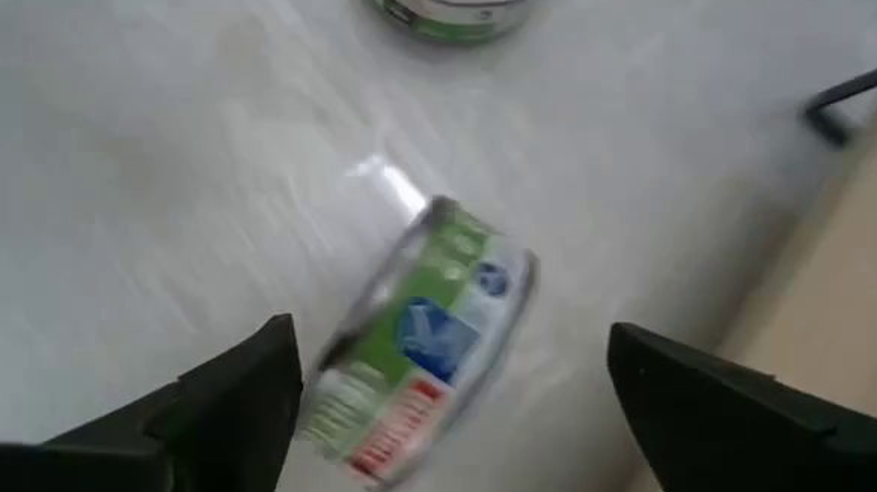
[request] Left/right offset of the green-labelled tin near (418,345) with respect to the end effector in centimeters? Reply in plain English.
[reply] It comes to 1.0 centimetres to the left.
